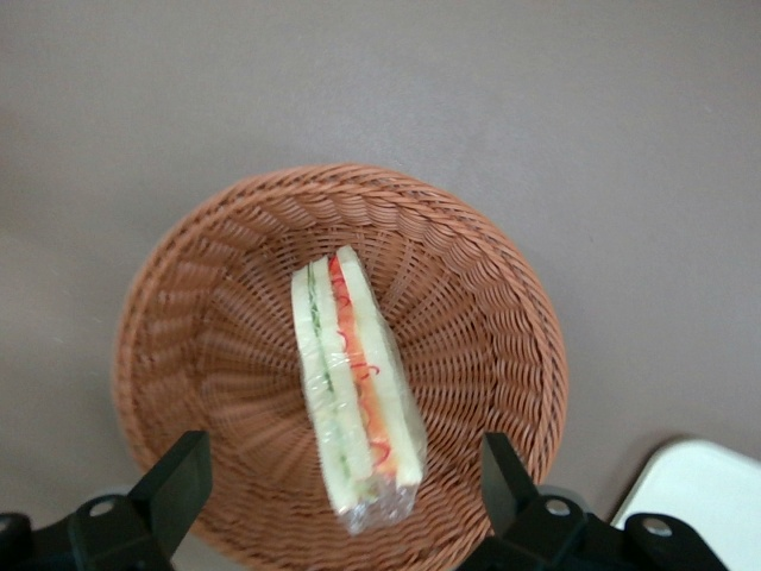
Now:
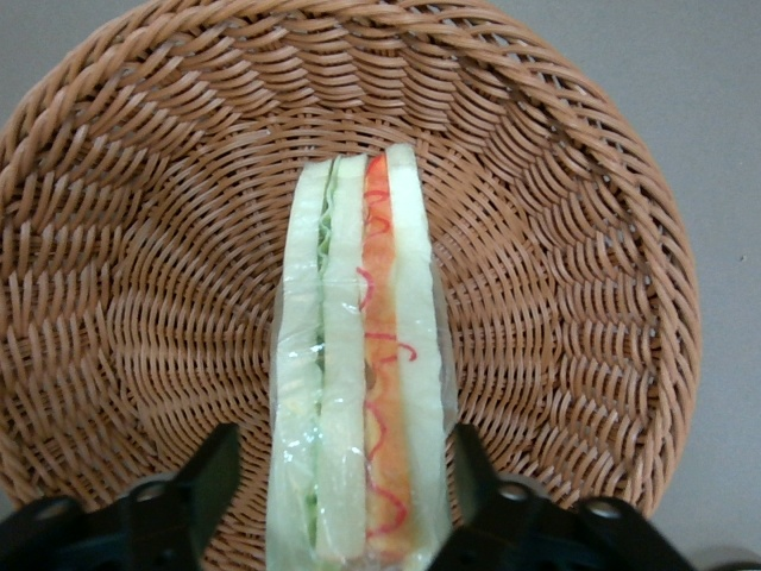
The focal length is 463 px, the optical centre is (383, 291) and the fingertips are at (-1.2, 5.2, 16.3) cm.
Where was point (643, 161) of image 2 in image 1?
[481, 222]
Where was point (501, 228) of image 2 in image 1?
[424, 271]
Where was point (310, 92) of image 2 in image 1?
[284, 226]
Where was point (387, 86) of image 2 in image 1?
[327, 213]
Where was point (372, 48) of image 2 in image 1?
[310, 201]
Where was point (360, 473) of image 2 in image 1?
[363, 438]
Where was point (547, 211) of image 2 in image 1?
[447, 253]
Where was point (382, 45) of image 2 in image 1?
[315, 199]
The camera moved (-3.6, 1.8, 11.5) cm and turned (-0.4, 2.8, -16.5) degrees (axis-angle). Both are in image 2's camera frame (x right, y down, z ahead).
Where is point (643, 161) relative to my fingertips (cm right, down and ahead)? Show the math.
Match in image 1: (481, 222)
Lens distortion: small
Without the rotation = (481, 222) rotated by (0.4, -2.8, 16.5) degrees = (474, 247)
Disparity in x = 474 - 643 = -169 px
Pixels from centre = 474 - 383 = 91 px
Depth = (focal length · move right - pixels from centre · move ahead) / disparity = (463 · (-3.6) - 91 · 11.5) / (-169) = (-1666.8 - 1046.5) / (-169) = -2713.3 / (-169) = 16.1 cm
Right of the camera = (x - centre x) · depth / focal length = (643 - 383) · 16.1 / 463 = 9.0 cm
Down from the camera = (y - centre y) · depth / focal length = (161 - 291) · 16.1 / 463 = -4.5 cm
From the fingertips = (right, down, depth) - fingertips = (9.0, -4.5, 16.1) - (-1.2, 5.2, 16.3) = (10.2, -9.7, -0.2) cm
Between the fingers? no
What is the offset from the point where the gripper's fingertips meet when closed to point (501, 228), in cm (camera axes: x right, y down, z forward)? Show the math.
Match in image 1: (424, 271)
Lens distortion: small
Without the rotation = (424, 271) rotated by (0.4, -2.8, 16.5) degrees = (406, 277)
Disparity in x = 406 - 501 = -95 px
Pixels from centre = 406 - 383 = 23 px
Depth = (focal length · move right - pixels from centre · move ahead) / disparity = (463 · (-3.6) - 23 · 11.5) / (-95) = (-1666.8 - 264.5) / (-95) = -1931.3 / (-95) = 20.3 cm
Right of the camera = (x - centre x) · depth / focal length = (501 - 383) · 20.3 / 463 = 5.2 cm
Down from the camera = (y - centre y) · depth / focal length = (228 - 291) · 20.3 / 463 = -2.8 cm
From the fingertips = (right, down, depth) - fingertips = (5.2, -2.8, 20.3) - (-1.2, 5.2, 16.3) = (6.4, -8.0, 4.0) cm
Between the fingers? no
